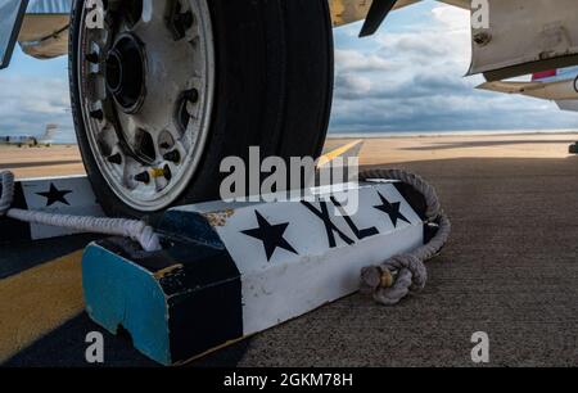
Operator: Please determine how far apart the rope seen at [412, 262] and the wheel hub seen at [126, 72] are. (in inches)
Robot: around 19.5 inches
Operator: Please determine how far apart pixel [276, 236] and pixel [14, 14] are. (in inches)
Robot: around 29.4 inches
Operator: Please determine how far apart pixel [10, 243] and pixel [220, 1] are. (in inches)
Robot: around 21.7 inches
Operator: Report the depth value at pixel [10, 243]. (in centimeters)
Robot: around 104.8 centimeters
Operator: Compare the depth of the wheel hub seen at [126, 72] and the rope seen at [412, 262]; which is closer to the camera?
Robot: the rope
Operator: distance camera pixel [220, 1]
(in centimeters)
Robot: around 78.5 centimeters
